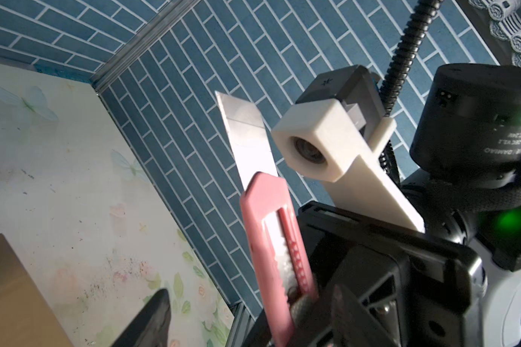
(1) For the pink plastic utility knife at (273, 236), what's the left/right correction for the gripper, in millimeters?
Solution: right by 12 millimeters
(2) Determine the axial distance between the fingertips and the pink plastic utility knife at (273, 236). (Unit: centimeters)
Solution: about 2.3 centimeters
